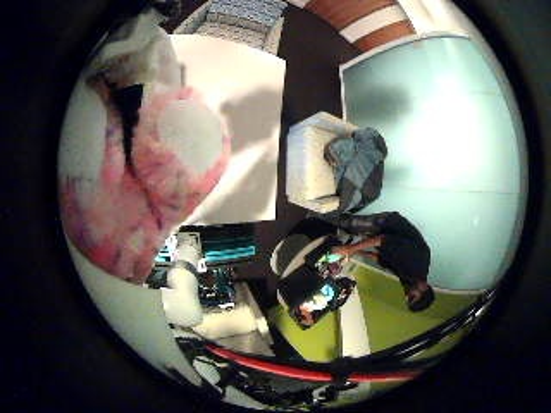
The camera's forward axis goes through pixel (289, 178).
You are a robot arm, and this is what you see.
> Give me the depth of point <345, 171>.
approx. 120.3cm
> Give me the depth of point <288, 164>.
approx. 133.0cm
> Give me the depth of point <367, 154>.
approx. 113.3cm
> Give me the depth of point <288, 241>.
approx. 144.3cm
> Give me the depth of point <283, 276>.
approx. 88.8cm
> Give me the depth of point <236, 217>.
approx. 45.2cm
